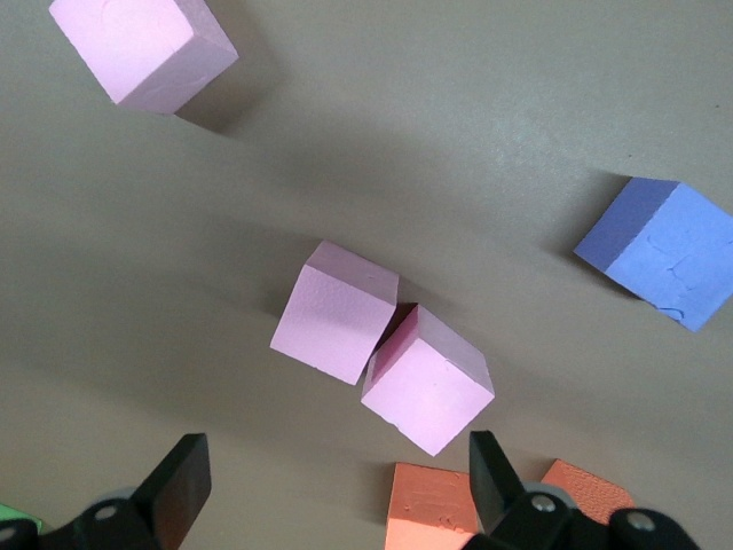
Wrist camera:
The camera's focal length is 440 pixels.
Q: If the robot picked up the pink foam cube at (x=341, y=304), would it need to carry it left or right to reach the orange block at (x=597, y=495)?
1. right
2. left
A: 1
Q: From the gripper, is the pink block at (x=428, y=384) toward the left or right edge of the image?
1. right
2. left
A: 1
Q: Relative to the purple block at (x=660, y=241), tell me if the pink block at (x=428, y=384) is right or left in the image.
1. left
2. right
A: 1
